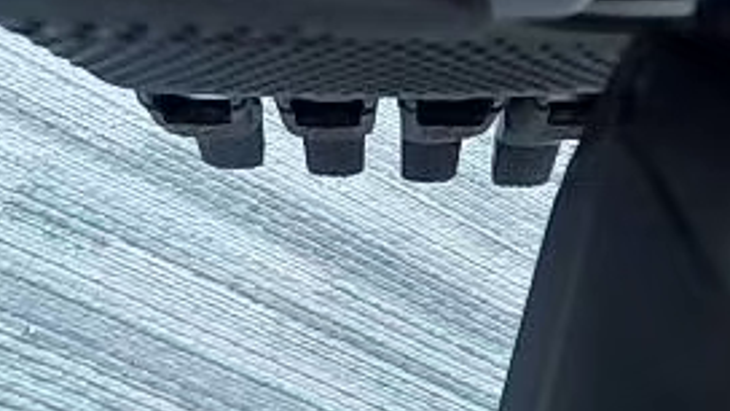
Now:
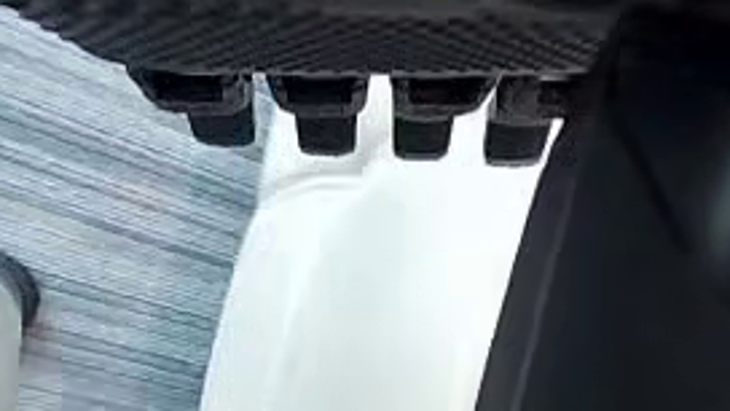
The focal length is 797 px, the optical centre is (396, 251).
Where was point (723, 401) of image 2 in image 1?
on the gripper
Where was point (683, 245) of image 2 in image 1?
on the gripper
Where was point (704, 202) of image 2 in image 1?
on the gripper
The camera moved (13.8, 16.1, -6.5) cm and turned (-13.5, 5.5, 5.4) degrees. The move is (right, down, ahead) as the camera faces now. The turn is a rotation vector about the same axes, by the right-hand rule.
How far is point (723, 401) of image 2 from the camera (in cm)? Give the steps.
Same point in image 1: it moves with the camera, so can't triangulate
Depth ≈ 4.9 cm
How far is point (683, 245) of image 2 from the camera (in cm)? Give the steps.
Same point in image 1: it moves with the camera, so can't triangulate
Depth ≈ 5.0 cm
